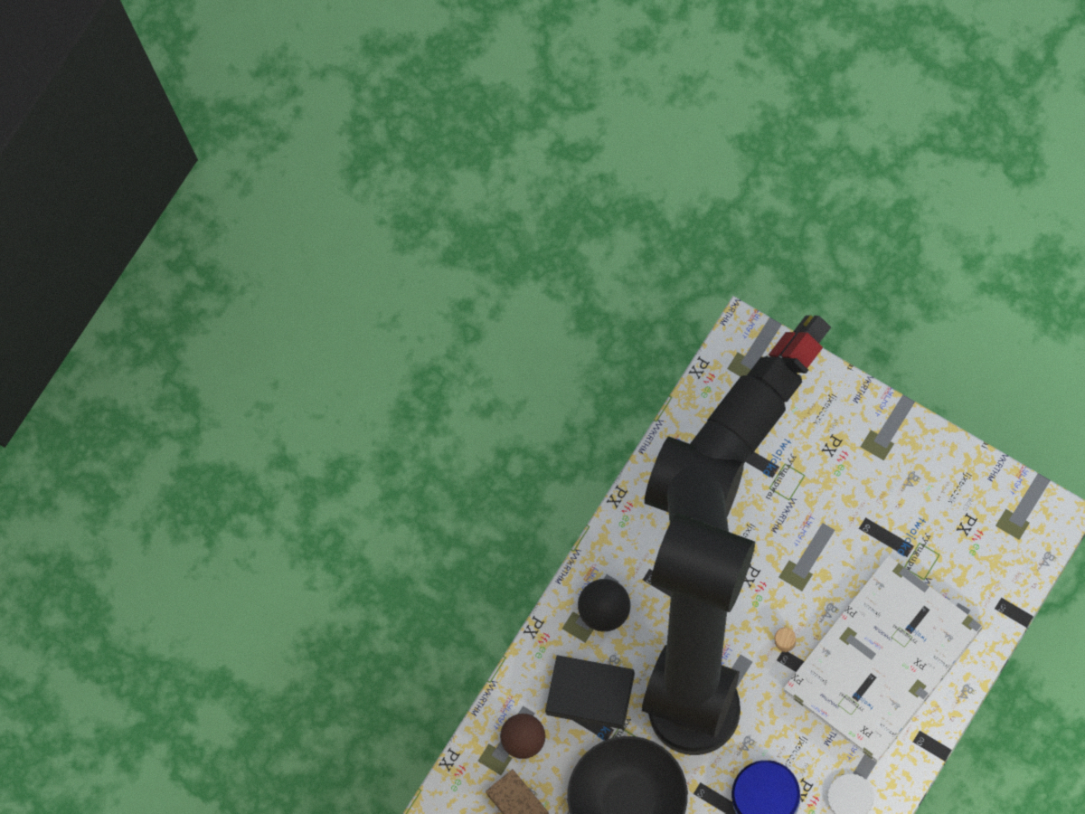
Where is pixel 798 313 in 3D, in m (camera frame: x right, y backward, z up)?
(0.370, -6.135, 0.135)

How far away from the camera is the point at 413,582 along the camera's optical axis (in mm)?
6075

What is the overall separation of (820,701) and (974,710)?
0.631 ft

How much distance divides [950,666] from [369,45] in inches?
60.06

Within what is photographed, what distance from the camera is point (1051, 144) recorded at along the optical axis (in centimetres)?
617.2

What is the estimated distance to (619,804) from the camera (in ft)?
17.356

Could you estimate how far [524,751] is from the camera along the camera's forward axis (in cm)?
527.4

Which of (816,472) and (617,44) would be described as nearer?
(816,472)

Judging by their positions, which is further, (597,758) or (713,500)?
(597,758)

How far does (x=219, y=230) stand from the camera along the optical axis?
623.3cm

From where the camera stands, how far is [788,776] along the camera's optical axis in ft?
17.231

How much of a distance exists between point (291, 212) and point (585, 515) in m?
0.633

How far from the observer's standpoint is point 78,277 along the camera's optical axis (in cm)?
605.5

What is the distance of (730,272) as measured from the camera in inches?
242.46

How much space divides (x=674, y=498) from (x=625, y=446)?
1.120m

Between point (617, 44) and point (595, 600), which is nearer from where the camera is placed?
point (595, 600)

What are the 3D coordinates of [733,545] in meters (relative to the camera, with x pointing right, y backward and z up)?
(0.217, -4.821, -0.158)
